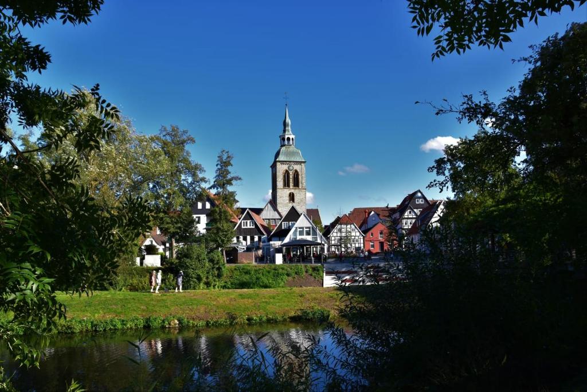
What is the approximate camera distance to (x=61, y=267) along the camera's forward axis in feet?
15.2

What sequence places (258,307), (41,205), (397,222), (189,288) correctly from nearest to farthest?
(41,205) → (397,222) → (258,307) → (189,288)

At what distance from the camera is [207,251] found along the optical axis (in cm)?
3722

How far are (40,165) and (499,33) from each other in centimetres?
519

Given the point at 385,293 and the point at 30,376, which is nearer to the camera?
the point at 385,293

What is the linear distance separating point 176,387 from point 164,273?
101 ft

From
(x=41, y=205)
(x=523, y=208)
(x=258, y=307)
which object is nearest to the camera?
(x=41, y=205)

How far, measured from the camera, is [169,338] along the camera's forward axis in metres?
20.9

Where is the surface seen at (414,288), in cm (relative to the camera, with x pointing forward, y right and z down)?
(735, 189, 145)

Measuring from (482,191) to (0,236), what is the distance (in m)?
10.4

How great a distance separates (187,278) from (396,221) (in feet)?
89.2

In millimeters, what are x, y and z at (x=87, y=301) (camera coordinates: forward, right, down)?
(26641, -11662, 5953)

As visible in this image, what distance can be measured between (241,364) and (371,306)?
107 inches

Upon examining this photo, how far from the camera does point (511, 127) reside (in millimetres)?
8875

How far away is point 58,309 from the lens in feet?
14.6

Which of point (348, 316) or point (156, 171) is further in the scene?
point (156, 171)

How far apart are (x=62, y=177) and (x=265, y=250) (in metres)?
58.3

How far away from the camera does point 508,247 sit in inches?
413

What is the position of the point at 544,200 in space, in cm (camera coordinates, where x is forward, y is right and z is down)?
(1041, 556, 10)

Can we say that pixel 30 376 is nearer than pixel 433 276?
No

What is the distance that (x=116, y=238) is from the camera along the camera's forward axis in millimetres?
5168

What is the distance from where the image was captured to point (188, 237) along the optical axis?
138 feet

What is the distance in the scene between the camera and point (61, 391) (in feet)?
43.9
